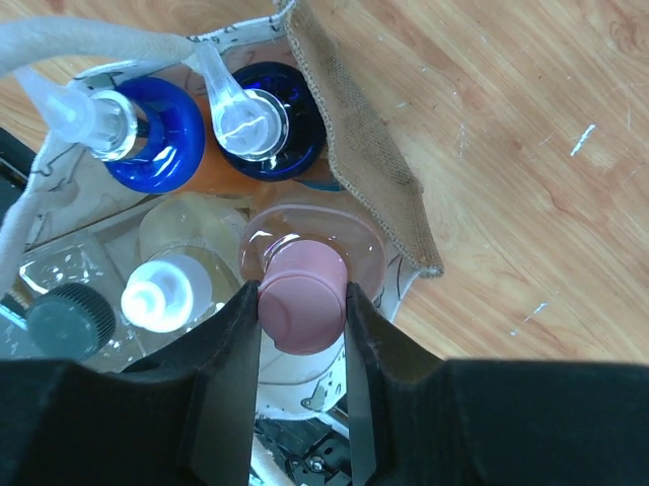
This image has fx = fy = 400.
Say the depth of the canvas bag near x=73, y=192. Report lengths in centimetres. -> 20.8 centimetres.
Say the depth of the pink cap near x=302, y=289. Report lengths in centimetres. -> 12.2 centimetres.
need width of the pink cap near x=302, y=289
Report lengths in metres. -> It measures about 0.027 metres.
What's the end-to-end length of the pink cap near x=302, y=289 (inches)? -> About 1.6 inches.
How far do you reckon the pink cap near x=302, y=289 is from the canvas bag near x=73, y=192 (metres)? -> I'd say 0.158 metres.
